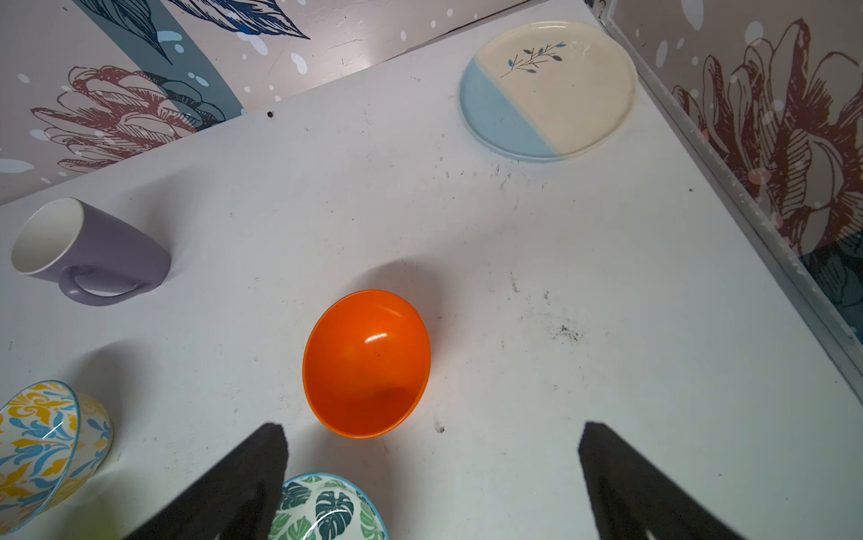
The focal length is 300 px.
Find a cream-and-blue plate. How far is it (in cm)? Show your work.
Location: (546, 92)
Edge pixels: (463, 117), (632, 63)
Apparent size = sqrt((632 - 463)^2 + (117 - 63)^2) = 177 px
Actual size: about 21.2 cm
Distance = focal length * actual size / apparent size = 300 * 21.2 / 177 = 35.9 cm
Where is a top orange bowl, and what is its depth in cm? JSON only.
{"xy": [366, 358], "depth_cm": 29.9}
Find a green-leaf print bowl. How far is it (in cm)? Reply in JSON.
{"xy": [325, 509], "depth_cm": 26.1}
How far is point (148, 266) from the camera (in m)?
0.36
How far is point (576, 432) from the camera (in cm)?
26.0
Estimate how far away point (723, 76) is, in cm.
34.2
